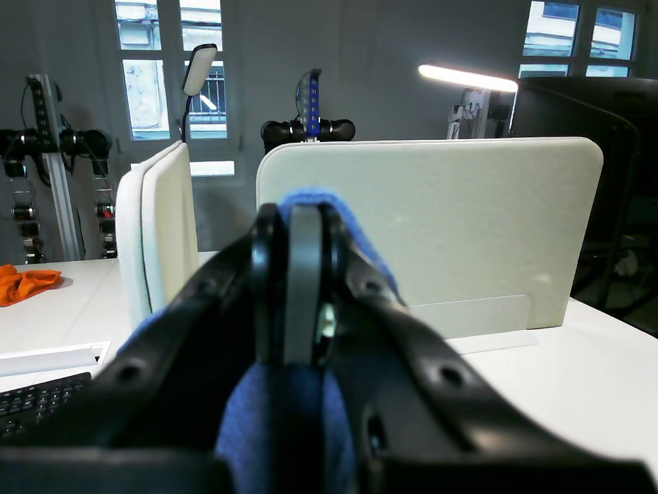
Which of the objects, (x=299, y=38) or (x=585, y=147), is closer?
(x=585, y=147)

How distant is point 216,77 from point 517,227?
2.170 meters

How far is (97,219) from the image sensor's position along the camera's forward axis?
165.3 cm

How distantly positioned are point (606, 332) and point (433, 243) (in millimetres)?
497

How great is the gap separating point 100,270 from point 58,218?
38.5cm

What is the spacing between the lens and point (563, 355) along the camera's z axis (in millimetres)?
843

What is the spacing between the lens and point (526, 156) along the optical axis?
814 millimetres

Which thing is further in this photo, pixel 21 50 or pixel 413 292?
pixel 21 50

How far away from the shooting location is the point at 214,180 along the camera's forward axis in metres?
2.530

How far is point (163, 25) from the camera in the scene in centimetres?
226.8

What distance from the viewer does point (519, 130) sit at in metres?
1.232

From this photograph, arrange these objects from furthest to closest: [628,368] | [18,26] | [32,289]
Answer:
1. [18,26]
2. [32,289]
3. [628,368]

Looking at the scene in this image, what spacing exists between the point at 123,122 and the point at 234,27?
93.4cm

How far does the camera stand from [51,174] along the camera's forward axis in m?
1.415

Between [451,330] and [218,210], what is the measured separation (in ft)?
6.741

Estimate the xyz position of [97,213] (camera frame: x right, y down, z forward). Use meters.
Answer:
(-1.071, -0.157, 1.639)

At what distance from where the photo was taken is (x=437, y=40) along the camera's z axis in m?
2.602

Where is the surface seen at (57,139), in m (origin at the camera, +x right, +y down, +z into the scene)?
(-1.073, -0.425, 1.386)

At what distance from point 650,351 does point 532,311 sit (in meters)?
0.233

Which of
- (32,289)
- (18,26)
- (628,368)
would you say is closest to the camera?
(628,368)

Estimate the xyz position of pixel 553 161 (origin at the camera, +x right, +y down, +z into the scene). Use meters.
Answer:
(0.475, -0.182, 0.835)

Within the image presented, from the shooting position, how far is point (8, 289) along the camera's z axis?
1.045 metres

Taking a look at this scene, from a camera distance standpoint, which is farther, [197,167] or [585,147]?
[197,167]
